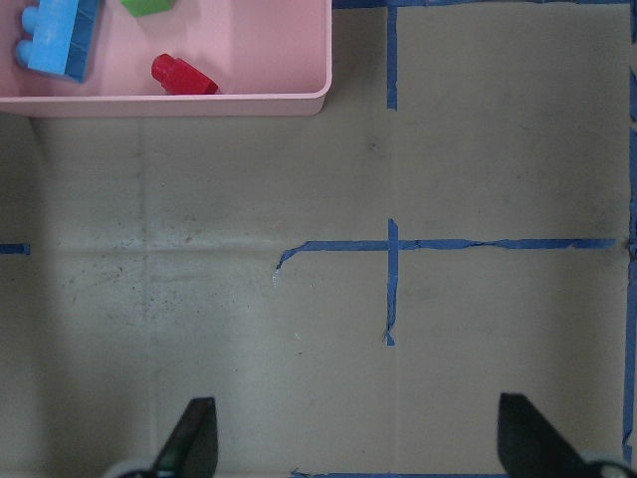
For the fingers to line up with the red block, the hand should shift 14.6 centimetres left.
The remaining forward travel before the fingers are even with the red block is 29.3 centimetres.
